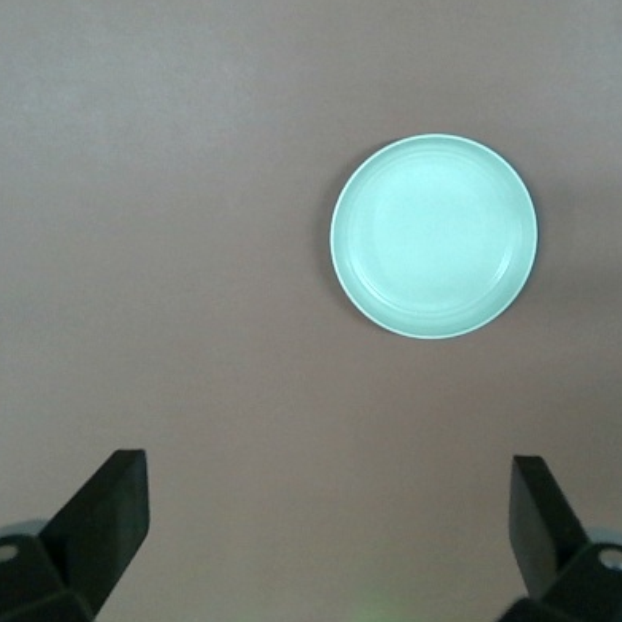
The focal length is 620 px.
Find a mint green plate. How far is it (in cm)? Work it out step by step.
Location: (433, 237)
Endpoints: (331, 237), (536, 237)
Size in the image = 536 − 331 = 205 px
Physical size ≈ 19.8 cm
Depth = focal length × physical size ÷ size in the image = 620 × 19.8 ÷ 205 = 59.9 cm
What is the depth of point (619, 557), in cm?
10.4
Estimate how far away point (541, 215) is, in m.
0.617
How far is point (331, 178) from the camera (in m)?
0.603
